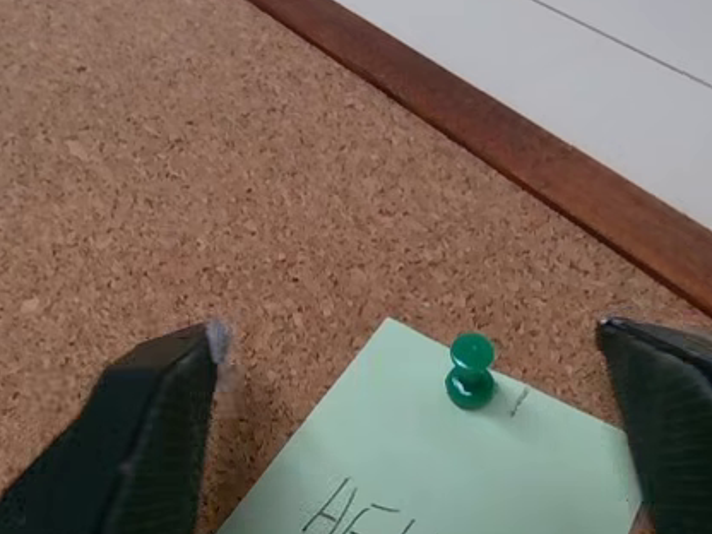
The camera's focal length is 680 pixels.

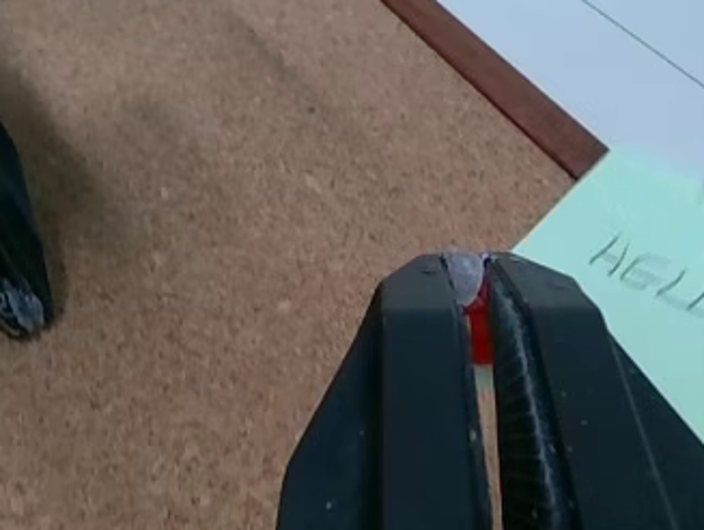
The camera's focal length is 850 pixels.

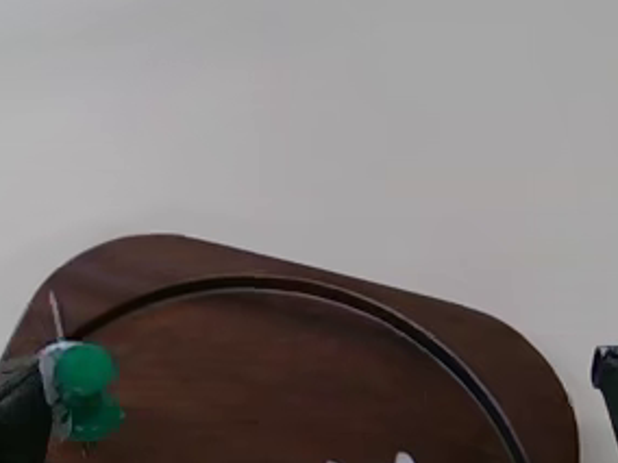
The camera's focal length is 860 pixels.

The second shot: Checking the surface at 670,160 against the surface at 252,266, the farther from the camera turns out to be the surface at 670,160.
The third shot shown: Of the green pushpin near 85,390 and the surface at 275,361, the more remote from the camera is the surface at 275,361.
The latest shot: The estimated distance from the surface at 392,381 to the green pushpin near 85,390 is 56 millimetres.
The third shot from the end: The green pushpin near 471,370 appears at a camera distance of 104 millimetres.
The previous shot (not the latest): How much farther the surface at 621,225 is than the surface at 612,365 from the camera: 162 millimetres.
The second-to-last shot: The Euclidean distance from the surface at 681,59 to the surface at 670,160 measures 68 millimetres.
